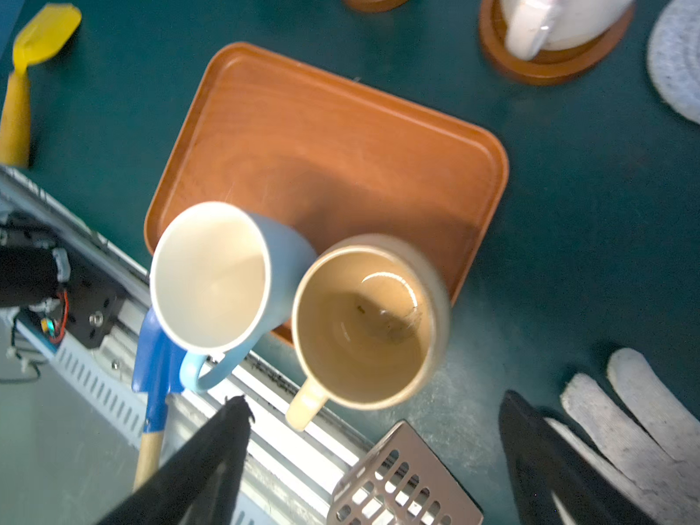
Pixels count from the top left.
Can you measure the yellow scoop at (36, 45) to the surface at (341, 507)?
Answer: About 56.6cm.
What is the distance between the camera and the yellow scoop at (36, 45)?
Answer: About 35.5cm.
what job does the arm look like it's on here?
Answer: handling mugs around a tray
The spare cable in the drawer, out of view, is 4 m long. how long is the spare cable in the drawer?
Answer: The spare cable is 4 m long.
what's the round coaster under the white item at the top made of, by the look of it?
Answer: wood, it seems
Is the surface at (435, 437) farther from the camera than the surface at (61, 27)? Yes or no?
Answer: No.
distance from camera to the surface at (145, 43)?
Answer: About 34.2cm.
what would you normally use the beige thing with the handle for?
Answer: drinking hot drinks
